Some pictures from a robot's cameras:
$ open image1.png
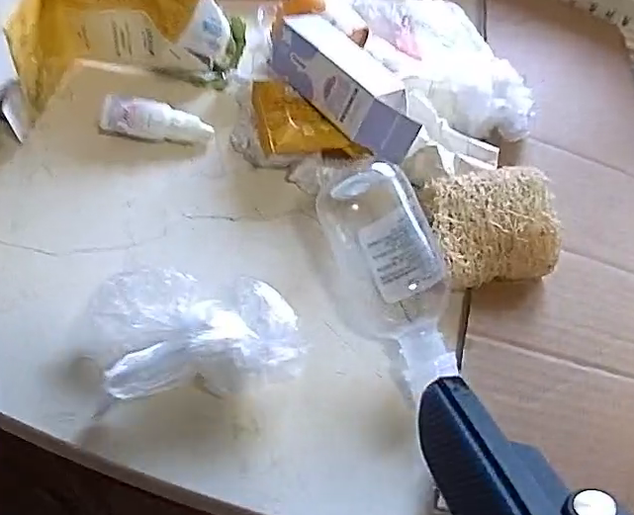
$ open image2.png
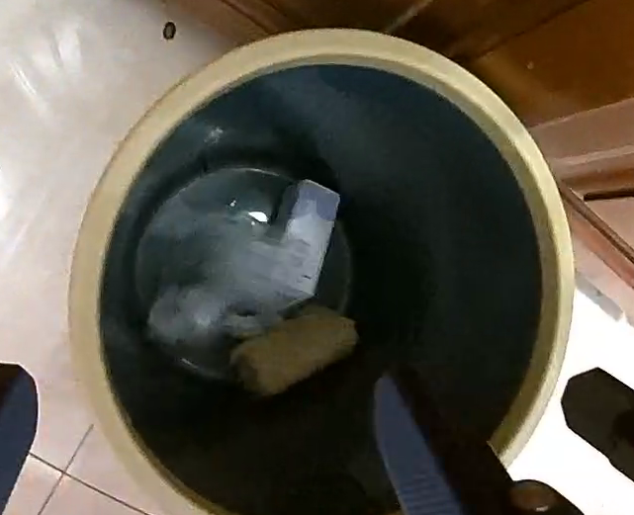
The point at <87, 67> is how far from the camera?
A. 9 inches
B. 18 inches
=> B
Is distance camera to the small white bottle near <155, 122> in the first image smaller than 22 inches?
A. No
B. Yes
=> B
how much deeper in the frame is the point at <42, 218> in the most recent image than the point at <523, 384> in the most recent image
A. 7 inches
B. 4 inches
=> A
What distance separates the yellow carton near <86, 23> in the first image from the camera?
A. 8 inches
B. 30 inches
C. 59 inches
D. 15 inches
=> D
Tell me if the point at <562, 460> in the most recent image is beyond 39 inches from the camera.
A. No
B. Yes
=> A
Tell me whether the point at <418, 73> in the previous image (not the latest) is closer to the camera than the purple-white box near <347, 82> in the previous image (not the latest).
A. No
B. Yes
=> A
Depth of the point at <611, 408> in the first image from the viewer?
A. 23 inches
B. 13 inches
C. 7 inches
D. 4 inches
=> B
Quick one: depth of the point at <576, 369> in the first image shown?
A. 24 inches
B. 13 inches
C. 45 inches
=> B
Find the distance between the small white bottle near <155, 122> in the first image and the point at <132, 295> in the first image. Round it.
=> 5 inches
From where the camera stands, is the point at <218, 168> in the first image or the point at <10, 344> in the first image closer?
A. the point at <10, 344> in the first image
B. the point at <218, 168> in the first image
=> A
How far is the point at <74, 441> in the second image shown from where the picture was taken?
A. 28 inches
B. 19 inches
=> B
